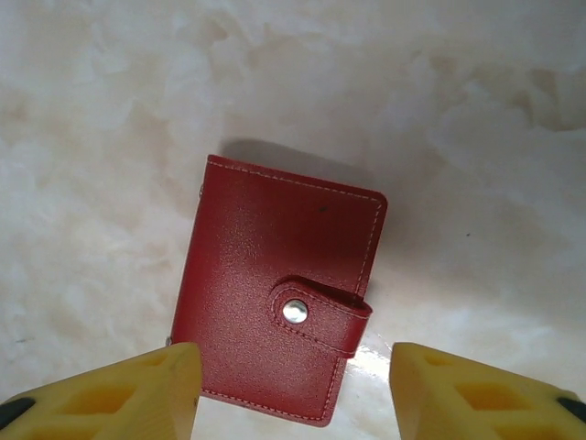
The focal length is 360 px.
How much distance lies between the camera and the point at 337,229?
0.139m

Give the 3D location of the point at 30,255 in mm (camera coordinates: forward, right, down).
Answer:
(190, -140, 17)

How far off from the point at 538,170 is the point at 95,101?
19.6 cm

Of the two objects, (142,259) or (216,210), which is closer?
(216,210)

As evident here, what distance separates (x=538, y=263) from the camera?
0.141 metres

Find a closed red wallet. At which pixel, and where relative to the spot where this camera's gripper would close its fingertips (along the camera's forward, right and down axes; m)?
[276, 303], offset (0.051, -0.007, -0.003)

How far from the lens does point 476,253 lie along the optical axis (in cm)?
14.5

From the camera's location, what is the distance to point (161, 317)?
0.178 m

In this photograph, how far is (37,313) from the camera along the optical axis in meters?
0.194

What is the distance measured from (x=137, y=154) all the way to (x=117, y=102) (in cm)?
2.6

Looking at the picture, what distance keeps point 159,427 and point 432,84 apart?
14.3 cm

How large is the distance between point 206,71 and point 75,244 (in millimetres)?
110

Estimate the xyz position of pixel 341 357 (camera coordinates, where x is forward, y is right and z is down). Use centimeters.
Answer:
(14.5, 1.9, 5.4)

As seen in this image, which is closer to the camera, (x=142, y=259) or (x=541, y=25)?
(x=541, y=25)

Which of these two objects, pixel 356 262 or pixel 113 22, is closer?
pixel 356 262

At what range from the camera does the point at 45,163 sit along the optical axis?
181 mm

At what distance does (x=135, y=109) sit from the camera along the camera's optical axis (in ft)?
0.551

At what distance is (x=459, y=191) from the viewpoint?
14.4 cm
